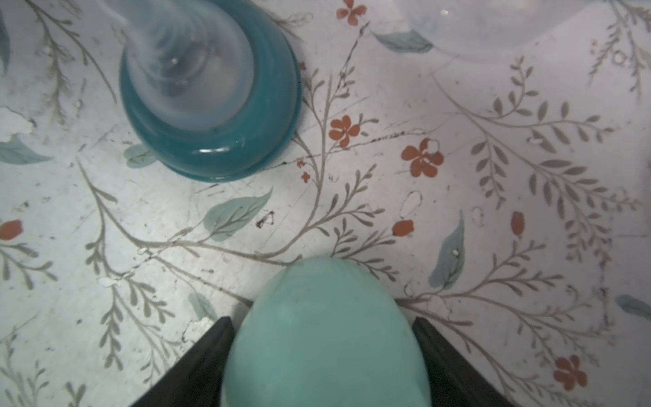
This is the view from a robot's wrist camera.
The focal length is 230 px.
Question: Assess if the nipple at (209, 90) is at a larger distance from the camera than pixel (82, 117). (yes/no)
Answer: No.

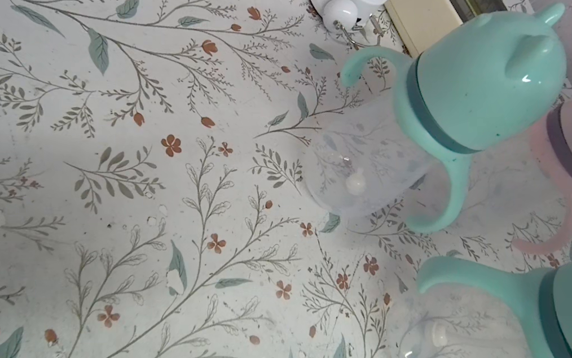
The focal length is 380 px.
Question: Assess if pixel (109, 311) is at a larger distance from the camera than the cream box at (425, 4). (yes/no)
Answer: No.

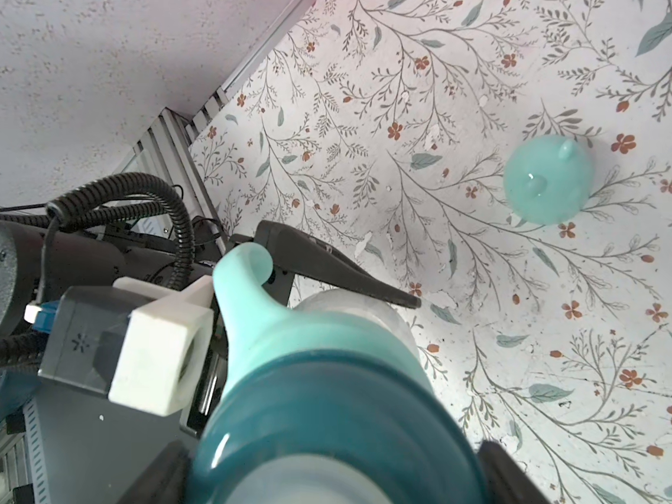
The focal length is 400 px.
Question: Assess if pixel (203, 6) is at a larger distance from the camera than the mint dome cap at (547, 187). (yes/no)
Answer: Yes.

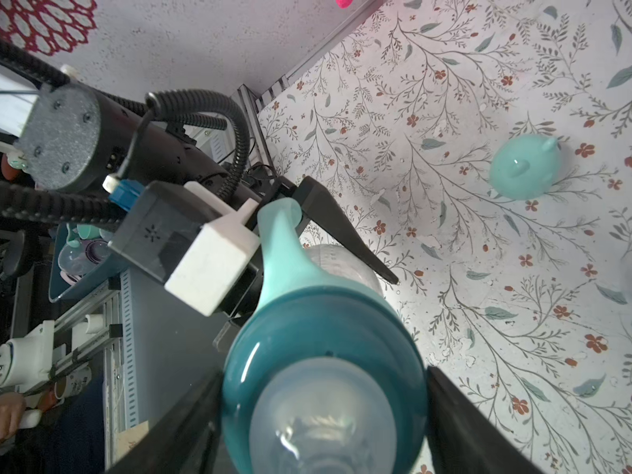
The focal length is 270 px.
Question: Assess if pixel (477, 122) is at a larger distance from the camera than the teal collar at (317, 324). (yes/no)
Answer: Yes.

